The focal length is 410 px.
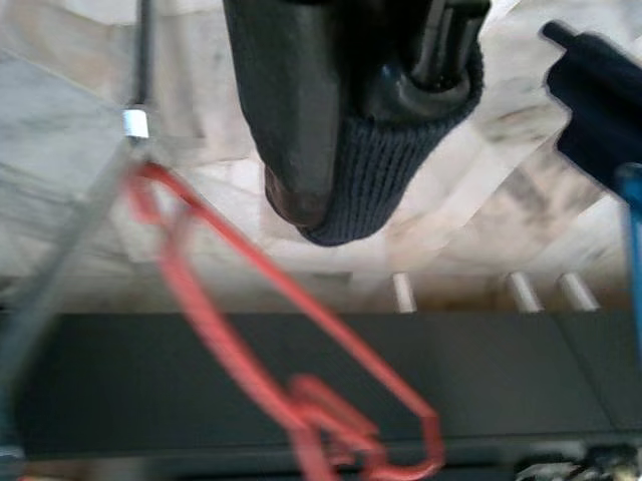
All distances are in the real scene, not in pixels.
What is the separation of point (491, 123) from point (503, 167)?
201 mm

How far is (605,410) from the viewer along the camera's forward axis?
3.148 feet

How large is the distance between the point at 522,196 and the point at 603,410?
59.4 cm

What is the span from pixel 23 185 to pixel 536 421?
1.24 m

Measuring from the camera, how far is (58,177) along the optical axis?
0.89m

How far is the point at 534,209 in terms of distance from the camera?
1.27 m

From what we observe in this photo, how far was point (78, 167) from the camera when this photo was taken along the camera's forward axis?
0.90 meters

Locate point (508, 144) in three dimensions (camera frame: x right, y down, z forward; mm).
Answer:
(497, -243, 1077)

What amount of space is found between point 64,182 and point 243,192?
41.5 cm

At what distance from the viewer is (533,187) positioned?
3.973ft

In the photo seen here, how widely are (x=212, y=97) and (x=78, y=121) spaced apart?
27.6cm

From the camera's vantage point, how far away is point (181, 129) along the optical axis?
0.93 metres

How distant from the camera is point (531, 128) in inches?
41.42

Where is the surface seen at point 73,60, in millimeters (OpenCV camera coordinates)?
(-479, -342, 792)

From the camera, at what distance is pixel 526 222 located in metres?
1.30

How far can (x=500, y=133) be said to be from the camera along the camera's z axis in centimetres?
102.5

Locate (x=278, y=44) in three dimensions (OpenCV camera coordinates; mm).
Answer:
(-7, -34, 72)

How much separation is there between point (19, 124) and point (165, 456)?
0.72 metres
